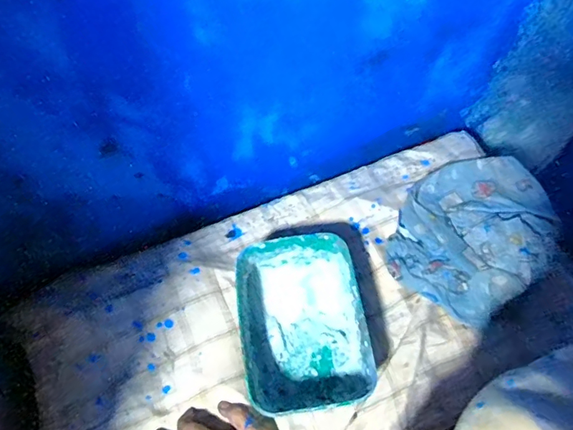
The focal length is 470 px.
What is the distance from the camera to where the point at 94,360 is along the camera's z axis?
59.6 centimetres

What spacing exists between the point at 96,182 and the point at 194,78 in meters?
0.187

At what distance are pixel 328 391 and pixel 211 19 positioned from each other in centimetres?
44.8

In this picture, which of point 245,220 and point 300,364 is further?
point 245,220

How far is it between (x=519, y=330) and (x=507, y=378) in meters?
0.290

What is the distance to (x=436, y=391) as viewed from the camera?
587 millimetres

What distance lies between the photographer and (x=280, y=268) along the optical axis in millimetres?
636

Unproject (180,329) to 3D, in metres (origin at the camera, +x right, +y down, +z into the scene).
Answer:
(-0.135, 0.146, 0.604)

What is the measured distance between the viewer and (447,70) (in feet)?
2.463

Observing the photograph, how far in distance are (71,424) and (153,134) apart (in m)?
0.358

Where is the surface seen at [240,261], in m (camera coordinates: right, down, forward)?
(-0.056, 0.058, 0.587)

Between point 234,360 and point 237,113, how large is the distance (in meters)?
0.318

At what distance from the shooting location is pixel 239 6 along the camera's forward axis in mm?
495

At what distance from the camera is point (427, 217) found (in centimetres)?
62.8

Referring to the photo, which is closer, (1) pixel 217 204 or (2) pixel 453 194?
(2) pixel 453 194

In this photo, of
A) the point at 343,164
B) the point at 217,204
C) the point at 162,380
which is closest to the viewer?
the point at 162,380

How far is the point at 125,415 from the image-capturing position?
565 millimetres

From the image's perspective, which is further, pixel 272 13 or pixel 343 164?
pixel 343 164

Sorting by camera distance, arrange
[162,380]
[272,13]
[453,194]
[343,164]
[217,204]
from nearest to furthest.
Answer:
1. [272,13]
2. [162,380]
3. [453,194]
4. [217,204]
5. [343,164]

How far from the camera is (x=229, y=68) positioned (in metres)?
0.561

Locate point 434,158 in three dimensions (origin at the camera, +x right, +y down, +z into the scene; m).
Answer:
(0.228, -0.087, 0.730)

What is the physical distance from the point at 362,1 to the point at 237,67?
17.1 centimetres

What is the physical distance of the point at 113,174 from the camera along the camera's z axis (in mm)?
608
